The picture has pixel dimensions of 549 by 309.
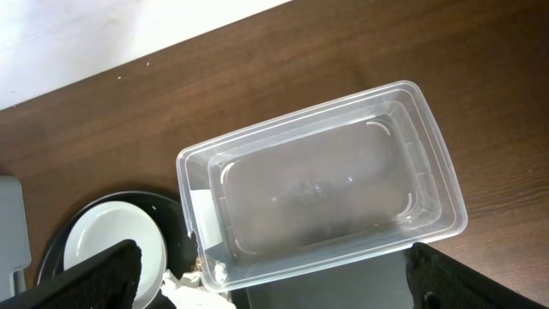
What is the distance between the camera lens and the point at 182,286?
41.4 cm

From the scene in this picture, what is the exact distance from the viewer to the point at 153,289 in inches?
17.35

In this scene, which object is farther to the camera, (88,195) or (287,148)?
(88,195)

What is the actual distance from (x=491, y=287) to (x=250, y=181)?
1.293ft

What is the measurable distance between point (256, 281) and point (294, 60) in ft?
1.124

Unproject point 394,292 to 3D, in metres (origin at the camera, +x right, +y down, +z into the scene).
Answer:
(0.174, 0.197, 0.394)

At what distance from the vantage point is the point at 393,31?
44.8 cm

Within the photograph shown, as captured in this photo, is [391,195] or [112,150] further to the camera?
[112,150]

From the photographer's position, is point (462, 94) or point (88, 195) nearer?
point (462, 94)

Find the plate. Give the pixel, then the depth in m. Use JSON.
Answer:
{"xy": [105, 226], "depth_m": 0.475}

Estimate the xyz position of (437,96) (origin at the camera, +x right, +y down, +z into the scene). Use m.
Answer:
(0.252, -0.087, 0.423)

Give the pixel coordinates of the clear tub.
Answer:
[322,185]

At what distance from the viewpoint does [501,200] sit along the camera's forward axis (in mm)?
390

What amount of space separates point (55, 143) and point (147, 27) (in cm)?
29.3

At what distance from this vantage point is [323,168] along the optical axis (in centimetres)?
43.2

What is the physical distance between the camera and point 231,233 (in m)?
0.439

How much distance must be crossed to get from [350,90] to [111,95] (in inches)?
17.10

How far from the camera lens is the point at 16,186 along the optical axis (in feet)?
1.687

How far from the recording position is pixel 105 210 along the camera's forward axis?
1.551 feet
